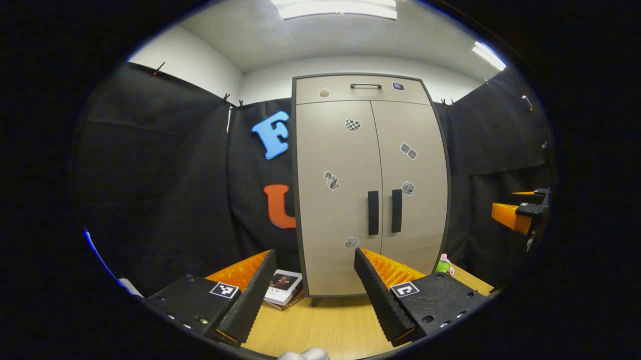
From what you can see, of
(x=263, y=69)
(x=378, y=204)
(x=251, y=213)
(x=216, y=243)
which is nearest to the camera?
(x=378, y=204)

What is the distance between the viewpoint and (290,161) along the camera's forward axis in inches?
37.53

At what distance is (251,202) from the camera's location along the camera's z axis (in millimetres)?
922

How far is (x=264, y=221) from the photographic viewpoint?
0.923 metres

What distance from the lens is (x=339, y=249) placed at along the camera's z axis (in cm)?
44.8

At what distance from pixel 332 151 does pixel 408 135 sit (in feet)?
0.874

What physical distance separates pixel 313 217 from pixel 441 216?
1.465 feet

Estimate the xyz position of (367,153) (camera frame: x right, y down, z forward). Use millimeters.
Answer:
(144, -97, 448)

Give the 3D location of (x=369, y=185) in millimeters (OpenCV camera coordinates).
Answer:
(145, 11, 445)

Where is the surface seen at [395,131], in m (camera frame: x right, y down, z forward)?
(0.243, -0.184, 0.444)

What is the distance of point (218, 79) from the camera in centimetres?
98.5

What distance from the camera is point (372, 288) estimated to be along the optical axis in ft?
0.282

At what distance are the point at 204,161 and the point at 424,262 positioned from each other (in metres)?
1.142

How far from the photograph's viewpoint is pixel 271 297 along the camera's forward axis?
1.574ft

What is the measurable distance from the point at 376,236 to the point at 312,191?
250mm

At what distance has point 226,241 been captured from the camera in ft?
2.563

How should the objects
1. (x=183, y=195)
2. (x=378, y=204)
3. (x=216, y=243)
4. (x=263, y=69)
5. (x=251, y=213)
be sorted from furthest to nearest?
(x=263, y=69)
(x=251, y=213)
(x=216, y=243)
(x=183, y=195)
(x=378, y=204)

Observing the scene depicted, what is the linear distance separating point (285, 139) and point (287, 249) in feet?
2.590

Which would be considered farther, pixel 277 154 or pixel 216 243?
pixel 277 154

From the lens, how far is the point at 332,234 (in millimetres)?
450

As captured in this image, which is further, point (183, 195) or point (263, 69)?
point (263, 69)

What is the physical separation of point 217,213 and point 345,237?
0.722 meters
